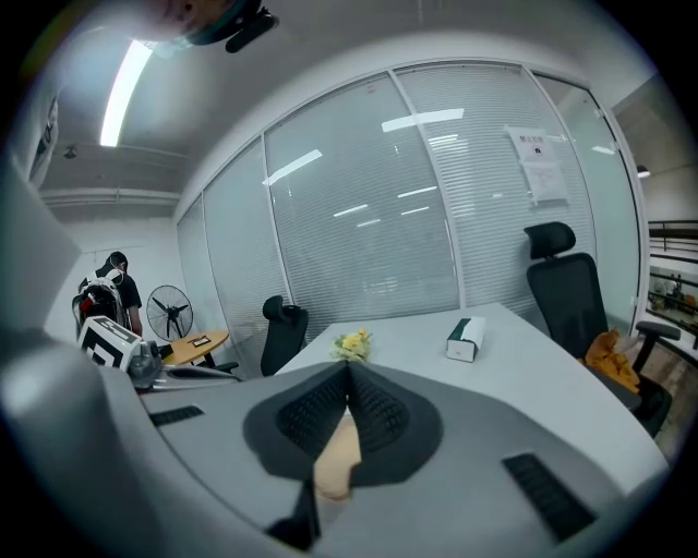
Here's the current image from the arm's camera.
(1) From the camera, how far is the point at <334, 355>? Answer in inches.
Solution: about 24.8 in
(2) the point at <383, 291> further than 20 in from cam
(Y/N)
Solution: Y
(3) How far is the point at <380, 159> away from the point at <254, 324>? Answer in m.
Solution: about 1.600 m
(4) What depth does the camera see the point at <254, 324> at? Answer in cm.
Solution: about 133.9 cm
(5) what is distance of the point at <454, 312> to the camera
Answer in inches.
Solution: about 30.8 in
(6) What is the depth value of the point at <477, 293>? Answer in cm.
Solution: about 75.8 cm
